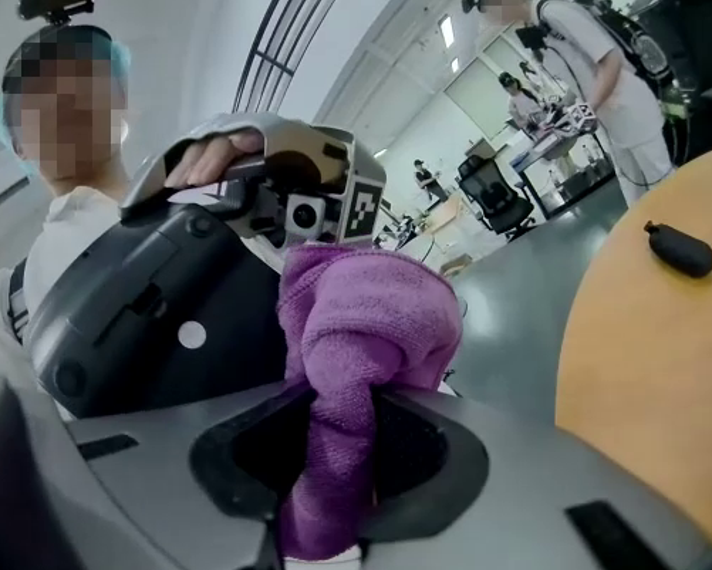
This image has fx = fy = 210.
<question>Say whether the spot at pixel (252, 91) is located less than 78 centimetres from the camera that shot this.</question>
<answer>no</answer>
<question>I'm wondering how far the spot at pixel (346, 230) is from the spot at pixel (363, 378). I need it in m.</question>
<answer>0.112</answer>
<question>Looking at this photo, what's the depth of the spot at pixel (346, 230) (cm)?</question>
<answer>16.4</answer>
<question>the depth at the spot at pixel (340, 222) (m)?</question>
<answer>0.157</answer>
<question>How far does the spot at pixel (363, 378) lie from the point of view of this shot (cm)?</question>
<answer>8.8</answer>
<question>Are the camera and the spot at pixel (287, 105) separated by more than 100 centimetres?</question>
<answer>yes</answer>
